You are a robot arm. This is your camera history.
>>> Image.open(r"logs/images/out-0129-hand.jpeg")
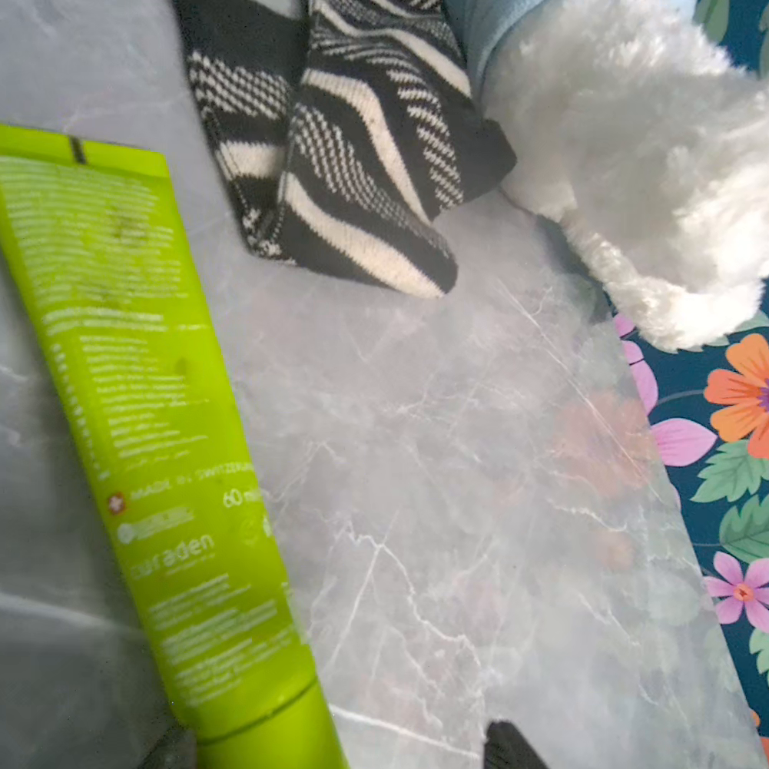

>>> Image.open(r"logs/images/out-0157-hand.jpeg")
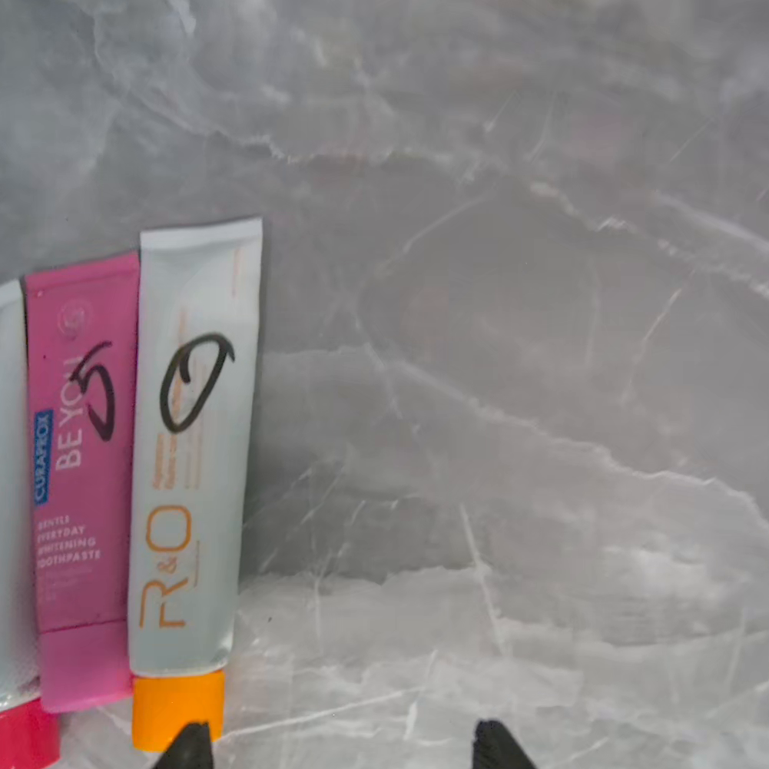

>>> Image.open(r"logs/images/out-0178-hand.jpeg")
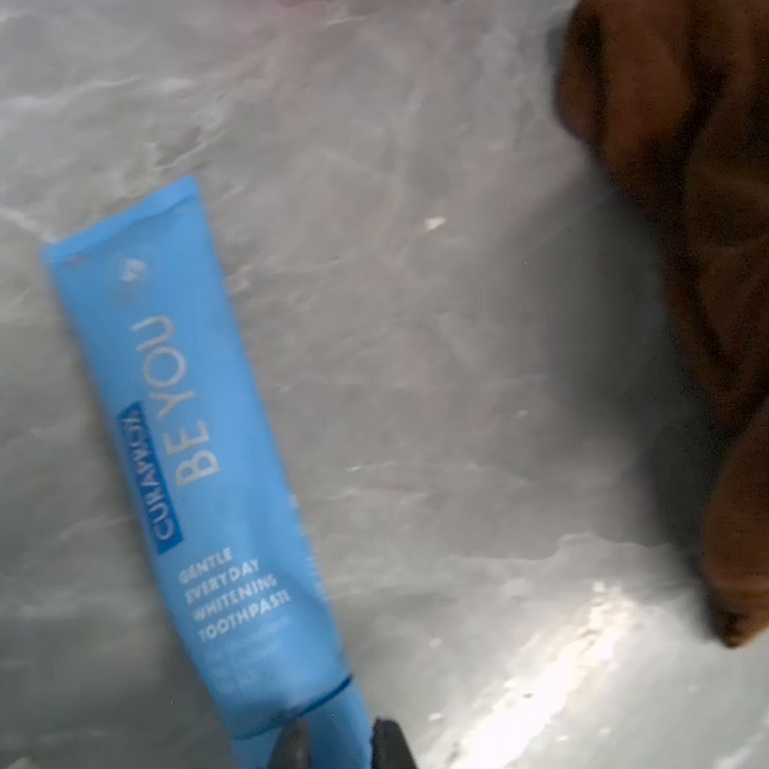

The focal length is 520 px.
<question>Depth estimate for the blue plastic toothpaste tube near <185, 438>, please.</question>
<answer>Somewhere near 4.5 inches.</answer>
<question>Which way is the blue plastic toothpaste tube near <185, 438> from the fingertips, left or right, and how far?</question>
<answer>Looks like 1.5 inches left.</answer>
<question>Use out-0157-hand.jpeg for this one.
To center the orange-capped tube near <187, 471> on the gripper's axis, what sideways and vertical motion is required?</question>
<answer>Approximately 2.1 inches left and 0.3 inches up.</answer>
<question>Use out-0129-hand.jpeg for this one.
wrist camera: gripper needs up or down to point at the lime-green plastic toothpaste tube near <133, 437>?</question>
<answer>Up.</answer>
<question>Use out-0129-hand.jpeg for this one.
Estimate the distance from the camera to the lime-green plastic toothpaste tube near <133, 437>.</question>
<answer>Estimated at 3.9 inches.</answer>
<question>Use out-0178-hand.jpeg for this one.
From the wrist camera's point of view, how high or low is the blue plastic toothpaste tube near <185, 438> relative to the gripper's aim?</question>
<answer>Nudge it 1.5 inches up.</answer>
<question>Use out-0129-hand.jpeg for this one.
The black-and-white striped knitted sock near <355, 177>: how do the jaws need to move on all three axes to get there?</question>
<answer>Roughly 0.0 inches right, 3.5 inches up and 5.2 inches forward.</answer>
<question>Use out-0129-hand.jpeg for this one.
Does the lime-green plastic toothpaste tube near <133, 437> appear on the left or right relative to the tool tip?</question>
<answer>I'm going with left.</answer>
